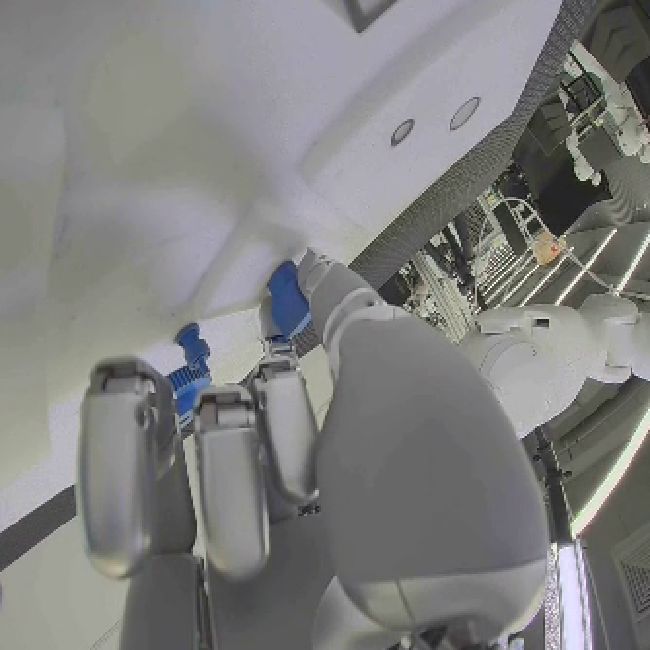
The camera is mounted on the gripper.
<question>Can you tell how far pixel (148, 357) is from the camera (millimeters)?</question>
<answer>118 mm</answer>
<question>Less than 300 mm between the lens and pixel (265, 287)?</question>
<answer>yes</answer>
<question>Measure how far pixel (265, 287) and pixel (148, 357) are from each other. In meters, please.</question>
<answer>0.074 m</answer>
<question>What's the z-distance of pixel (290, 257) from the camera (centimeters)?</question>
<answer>14.8 cm</answer>
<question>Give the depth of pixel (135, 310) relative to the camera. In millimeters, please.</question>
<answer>85 mm</answer>
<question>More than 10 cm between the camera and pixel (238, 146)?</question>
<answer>no</answer>
